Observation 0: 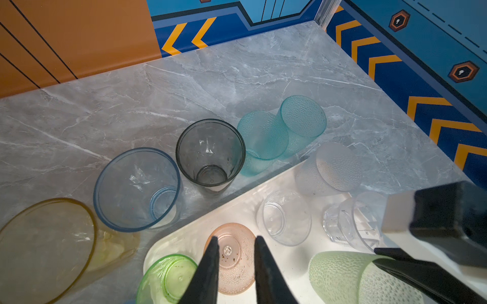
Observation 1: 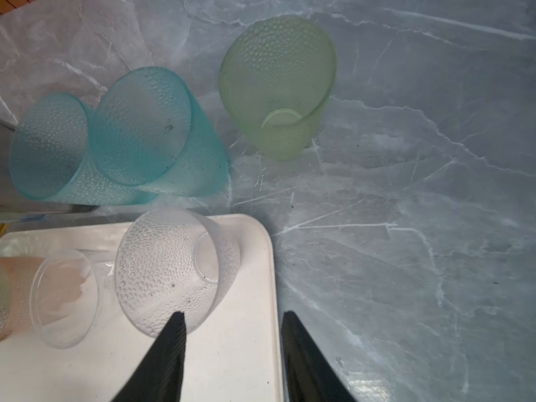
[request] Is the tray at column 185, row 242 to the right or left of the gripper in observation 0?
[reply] left
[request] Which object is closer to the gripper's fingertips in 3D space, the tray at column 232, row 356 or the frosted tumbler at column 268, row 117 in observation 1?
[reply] the tray
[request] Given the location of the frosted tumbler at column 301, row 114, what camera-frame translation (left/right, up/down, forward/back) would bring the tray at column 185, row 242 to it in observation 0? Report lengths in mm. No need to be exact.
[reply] right: 192 mm, then up: 197 mm, then back: 1 mm
